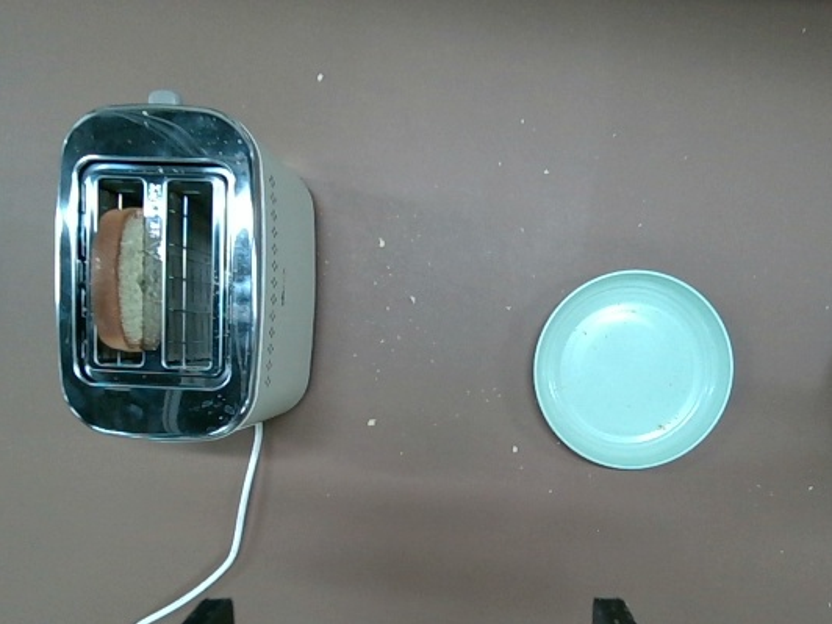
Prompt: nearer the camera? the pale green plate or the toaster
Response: The toaster.

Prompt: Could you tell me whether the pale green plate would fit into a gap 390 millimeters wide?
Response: Yes

